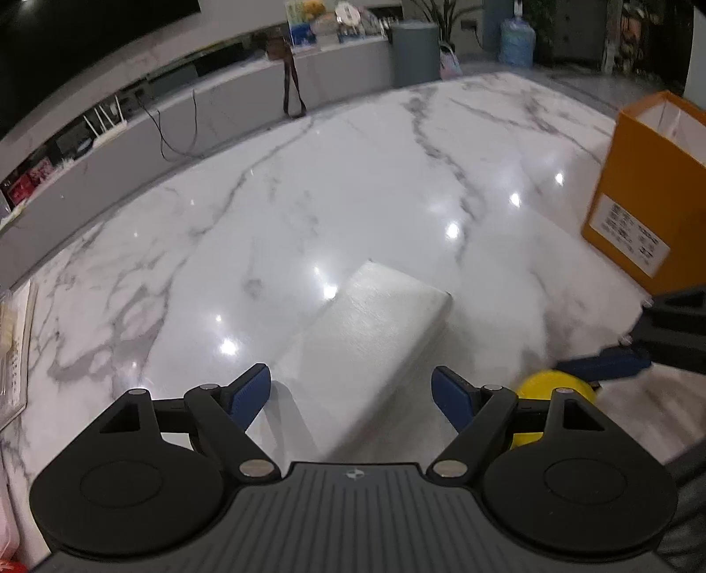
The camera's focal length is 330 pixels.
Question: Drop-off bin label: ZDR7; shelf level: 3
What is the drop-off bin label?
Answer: ZDR7

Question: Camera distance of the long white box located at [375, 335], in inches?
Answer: 6.5 in

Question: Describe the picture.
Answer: A black gripper with blue pads points at a white block-shaped object on a glossy table, with a yellow object and an orange box to the right and cluttered shelves behind.

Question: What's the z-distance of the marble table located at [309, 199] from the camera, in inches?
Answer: 11.6 in

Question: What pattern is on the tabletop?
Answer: It has grey marble-like veins running across a white surface.

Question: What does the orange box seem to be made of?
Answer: It seems to be made of cardboard.

